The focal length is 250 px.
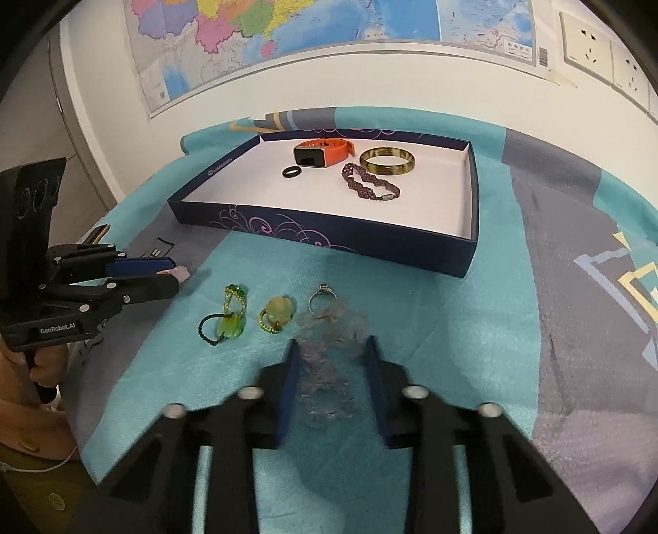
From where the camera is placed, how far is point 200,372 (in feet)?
0.432

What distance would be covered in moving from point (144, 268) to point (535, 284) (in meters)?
0.289

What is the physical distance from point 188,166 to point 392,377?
1.682ft

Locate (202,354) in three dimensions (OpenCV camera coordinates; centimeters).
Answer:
(-8.0, 4.4, 14.0)

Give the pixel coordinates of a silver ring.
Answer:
(323, 297)

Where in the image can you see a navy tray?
[472, 229]

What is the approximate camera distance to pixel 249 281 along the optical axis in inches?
6.81

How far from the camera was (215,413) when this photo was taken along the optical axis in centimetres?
6.5

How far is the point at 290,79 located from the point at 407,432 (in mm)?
477

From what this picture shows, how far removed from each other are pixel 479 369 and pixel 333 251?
122 mm

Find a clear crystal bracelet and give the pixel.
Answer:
(329,362)

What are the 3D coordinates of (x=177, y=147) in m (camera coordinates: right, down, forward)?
(-0.444, -0.399, 0.554)

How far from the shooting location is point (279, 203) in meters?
0.230

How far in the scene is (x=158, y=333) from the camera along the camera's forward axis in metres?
0.155

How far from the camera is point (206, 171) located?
26.7 cm

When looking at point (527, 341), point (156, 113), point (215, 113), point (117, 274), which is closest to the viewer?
point (527, 341)

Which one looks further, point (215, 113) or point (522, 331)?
point (215, 113)

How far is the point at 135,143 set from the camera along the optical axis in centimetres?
61.9

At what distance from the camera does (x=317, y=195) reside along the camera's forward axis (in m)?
0.228

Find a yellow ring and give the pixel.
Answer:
(277, 311)

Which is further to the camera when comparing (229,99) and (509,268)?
(229,99)
